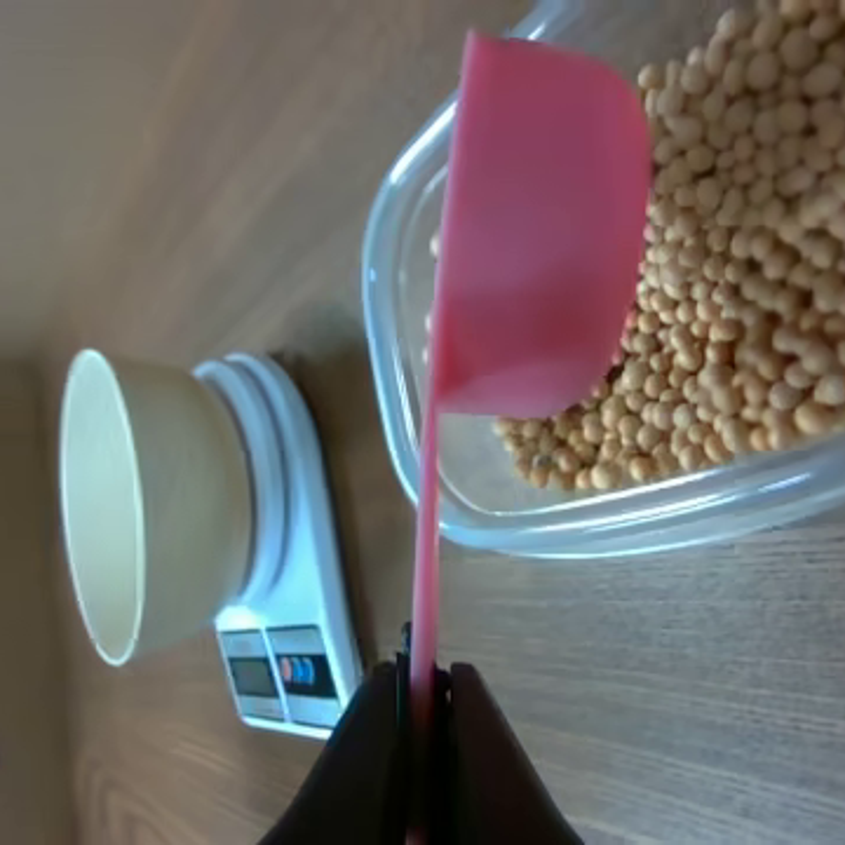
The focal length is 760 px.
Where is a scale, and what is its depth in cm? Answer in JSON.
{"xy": [285, 637], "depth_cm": 41.3}
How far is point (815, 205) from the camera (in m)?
0.156
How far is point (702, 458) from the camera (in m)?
0.178
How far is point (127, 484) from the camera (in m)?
0.480
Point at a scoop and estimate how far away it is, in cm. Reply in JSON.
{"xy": [552, 165], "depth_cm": 12.0}
